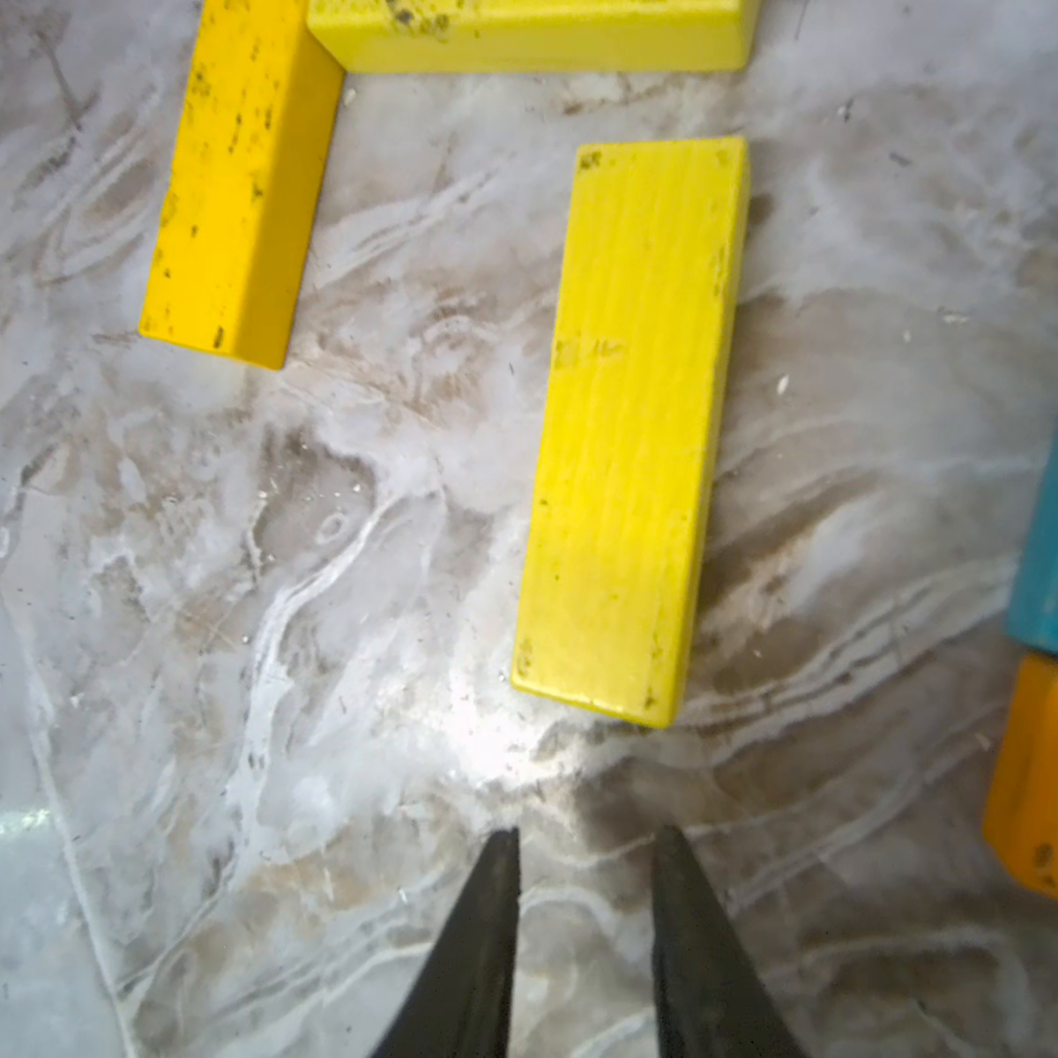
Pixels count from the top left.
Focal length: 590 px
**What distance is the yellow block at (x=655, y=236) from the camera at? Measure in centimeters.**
9.6 centimeters

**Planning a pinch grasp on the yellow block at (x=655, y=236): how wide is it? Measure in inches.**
1.1 inches

